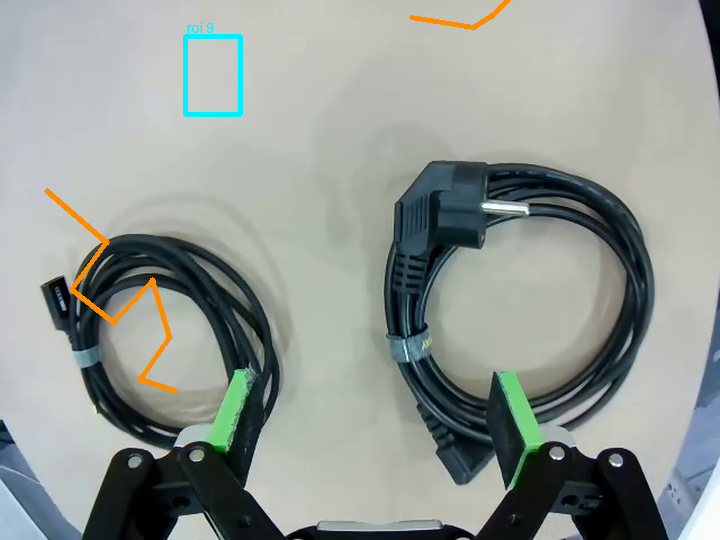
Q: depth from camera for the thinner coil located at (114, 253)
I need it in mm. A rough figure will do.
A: approx. 193 mm
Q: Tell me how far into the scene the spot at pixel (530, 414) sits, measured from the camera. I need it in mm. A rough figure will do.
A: approx. 106 mm
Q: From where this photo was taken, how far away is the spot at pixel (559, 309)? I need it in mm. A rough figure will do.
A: approx. 202 mm
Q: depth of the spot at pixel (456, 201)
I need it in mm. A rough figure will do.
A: approx. 152 mm
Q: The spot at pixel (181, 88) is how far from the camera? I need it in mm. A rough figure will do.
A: approx. 175 mm
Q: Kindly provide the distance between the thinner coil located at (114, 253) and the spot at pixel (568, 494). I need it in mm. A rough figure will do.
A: approx. 228 mm
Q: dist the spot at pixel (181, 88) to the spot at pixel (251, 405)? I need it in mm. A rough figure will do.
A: approx. 156 mm
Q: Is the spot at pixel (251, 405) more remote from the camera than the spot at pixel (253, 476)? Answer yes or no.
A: no
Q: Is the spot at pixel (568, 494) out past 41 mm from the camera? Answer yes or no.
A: yes
